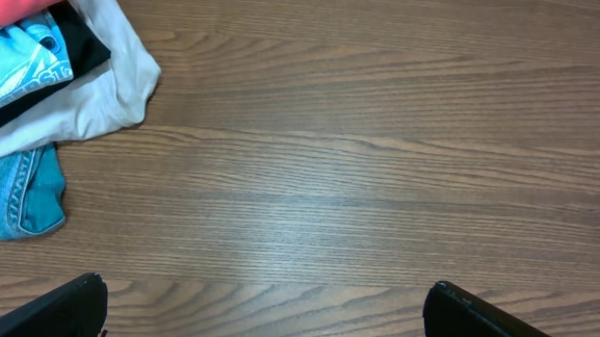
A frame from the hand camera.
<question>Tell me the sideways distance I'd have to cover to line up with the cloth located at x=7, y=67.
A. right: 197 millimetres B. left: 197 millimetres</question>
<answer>B</answer>
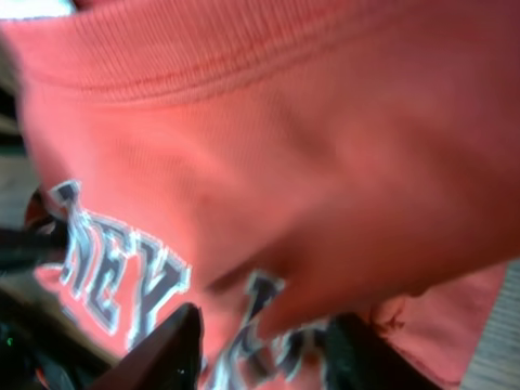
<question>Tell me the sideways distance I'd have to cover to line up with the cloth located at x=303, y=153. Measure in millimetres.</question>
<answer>right: 11 millimetres</answer>
